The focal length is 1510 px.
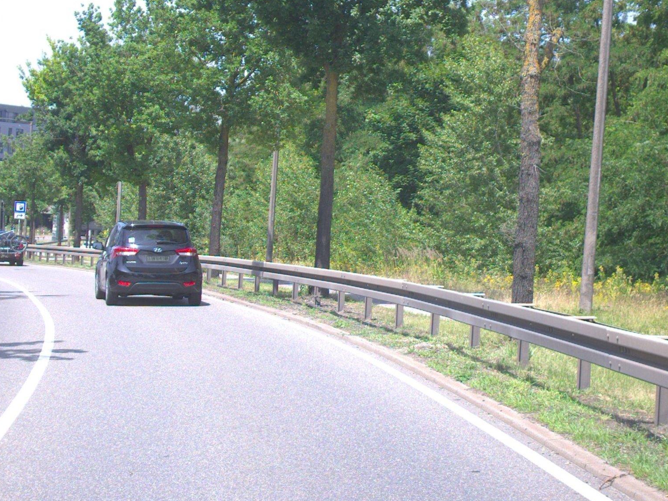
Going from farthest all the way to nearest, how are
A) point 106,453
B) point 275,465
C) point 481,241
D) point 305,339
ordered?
point 481,241 → point 305,339 → point 106,453 → point 275,465

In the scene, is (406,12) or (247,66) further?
(247,66)

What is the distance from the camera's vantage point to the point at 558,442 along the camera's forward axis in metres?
10.5

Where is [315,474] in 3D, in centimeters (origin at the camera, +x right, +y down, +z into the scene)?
(-12, 137, 933)

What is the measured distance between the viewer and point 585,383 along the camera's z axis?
13.7 metres

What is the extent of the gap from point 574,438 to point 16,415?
449 cm

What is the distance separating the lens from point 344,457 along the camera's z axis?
10.1 meters

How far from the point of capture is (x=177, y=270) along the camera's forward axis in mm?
27100

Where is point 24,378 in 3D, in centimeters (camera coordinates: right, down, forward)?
(-306, 125, 1487)

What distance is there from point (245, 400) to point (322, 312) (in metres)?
11.1

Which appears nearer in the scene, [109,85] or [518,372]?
[518,372]

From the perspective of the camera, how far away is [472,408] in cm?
1274

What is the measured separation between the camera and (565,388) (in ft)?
44.2

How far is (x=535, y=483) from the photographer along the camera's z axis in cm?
912

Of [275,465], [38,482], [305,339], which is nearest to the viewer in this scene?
[38,482]

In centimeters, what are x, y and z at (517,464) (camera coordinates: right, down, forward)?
(118, 138, 984)

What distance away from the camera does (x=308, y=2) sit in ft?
90.6

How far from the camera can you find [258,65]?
40300 mm

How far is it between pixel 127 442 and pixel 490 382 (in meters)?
4.20

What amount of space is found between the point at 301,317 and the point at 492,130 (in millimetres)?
19086

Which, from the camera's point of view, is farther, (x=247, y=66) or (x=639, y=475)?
(x=247, y=66)

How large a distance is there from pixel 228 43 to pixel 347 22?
38.3 feet

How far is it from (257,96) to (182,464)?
3061 centimetres
